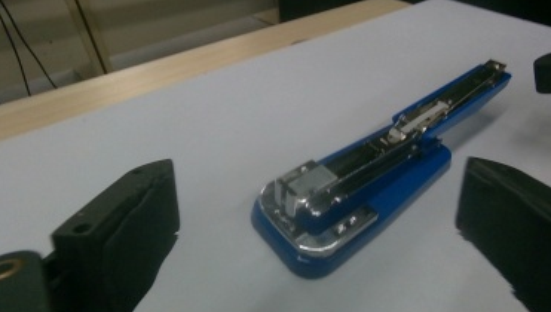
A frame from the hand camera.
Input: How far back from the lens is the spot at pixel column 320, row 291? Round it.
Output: 0.15 m
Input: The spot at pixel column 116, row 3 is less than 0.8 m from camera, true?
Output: no
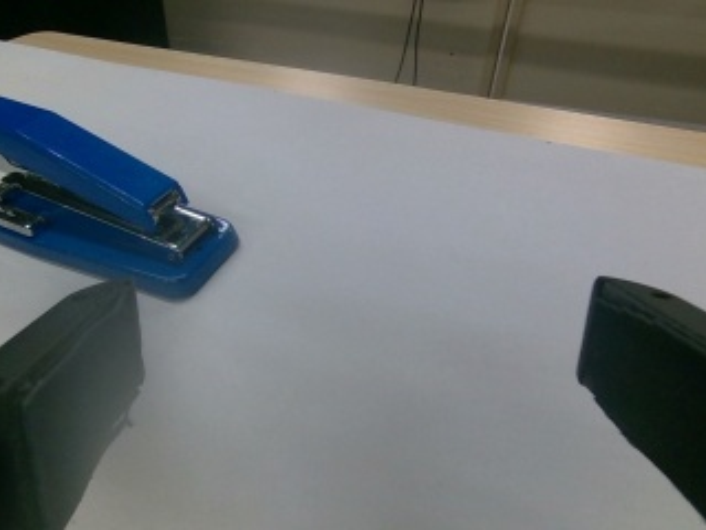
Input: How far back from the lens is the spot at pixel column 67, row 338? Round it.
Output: 0.07 m
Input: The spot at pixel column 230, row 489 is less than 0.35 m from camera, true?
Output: yes
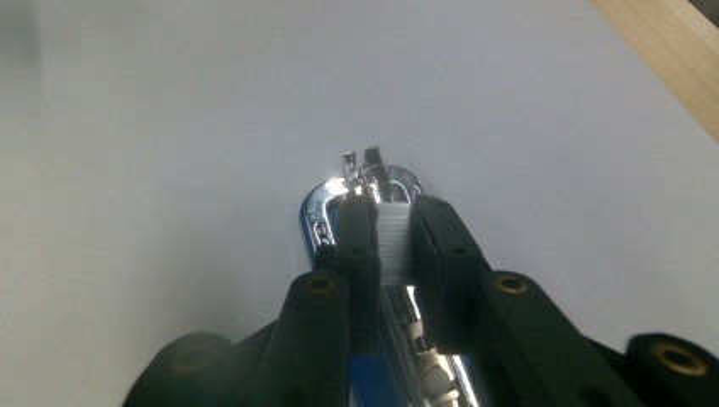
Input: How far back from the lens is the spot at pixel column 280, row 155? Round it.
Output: 0.19 m
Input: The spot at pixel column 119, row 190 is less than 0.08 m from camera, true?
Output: no
